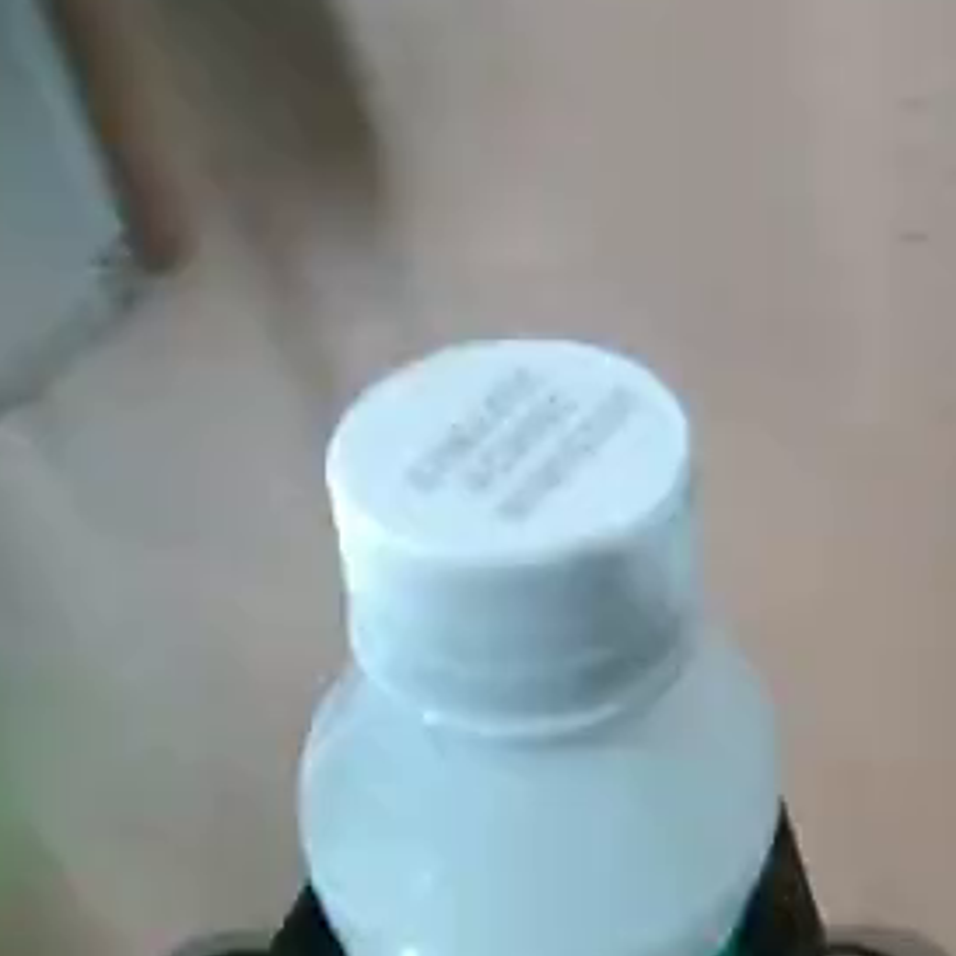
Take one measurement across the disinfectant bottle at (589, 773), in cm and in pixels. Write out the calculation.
Real span ≈ 4.1 cm
Edges: (302, 773), (775, 773)
Span in pixels = 775 − 302 = 473 px
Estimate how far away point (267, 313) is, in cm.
34.8
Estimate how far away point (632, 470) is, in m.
0.103
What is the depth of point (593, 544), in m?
0.097
